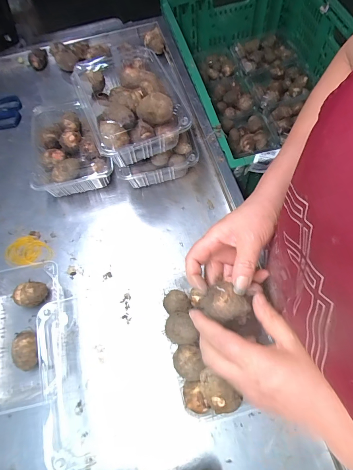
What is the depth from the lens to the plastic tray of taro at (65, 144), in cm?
49.0
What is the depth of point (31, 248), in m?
0.441
